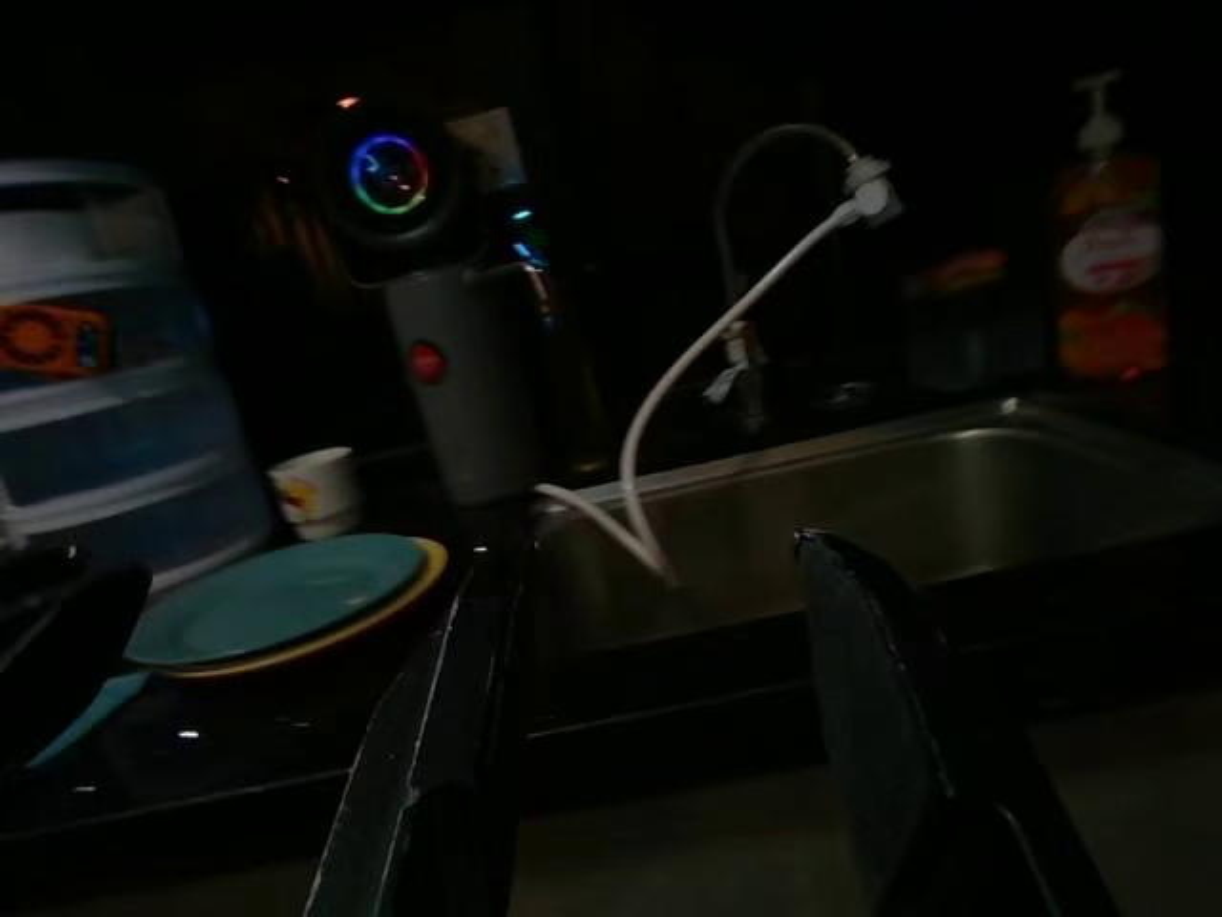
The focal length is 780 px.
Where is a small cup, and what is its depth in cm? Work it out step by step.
Position in the image: (316, 490)
Opposite edges: (280, 503), (358, 486)
Size in pixels = sqrt((358 - 280)**2 + (503 - 486)**2) = 80 px
True size ~ 7.9 cm
Depth = focal length * true size / size in pixels = 780 * 7.9 / 80 = 77.0 cm
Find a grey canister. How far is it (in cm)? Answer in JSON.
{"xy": [470, 402], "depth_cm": 77.6}
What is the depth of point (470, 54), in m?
0.832
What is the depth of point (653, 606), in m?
0.803
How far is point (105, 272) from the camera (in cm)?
73.4
